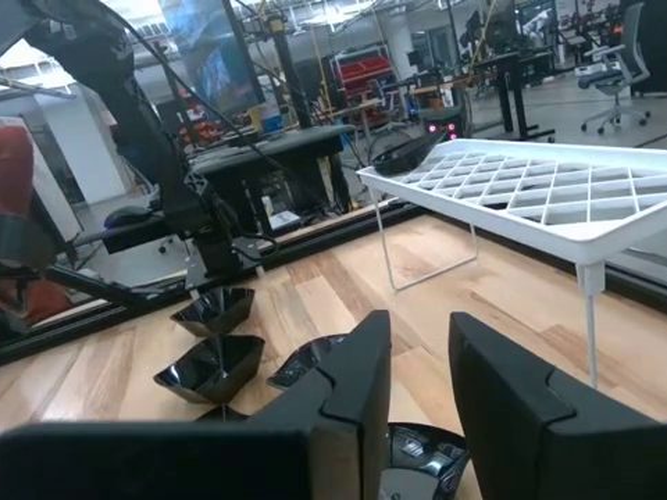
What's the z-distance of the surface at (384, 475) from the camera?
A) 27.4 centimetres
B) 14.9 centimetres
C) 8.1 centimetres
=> A)
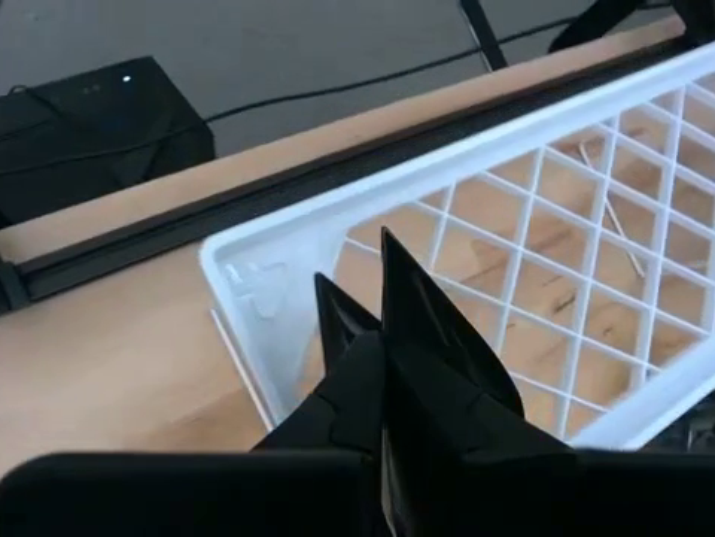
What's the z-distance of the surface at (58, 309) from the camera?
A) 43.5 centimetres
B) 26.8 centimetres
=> B)
